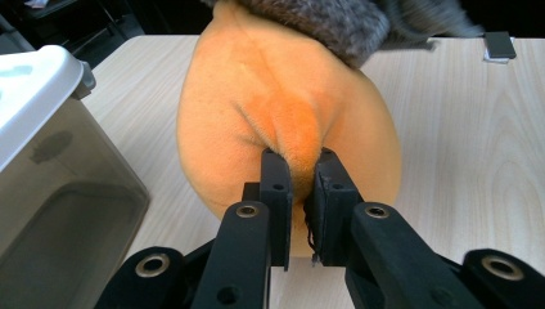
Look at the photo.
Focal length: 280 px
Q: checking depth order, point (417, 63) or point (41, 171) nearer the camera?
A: point (41, 171)
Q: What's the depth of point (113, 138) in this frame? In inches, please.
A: 12.5 in
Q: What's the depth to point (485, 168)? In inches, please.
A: 8.1 in
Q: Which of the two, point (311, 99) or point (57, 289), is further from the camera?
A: point (57, 289)
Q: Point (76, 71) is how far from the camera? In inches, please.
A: 6.3 in
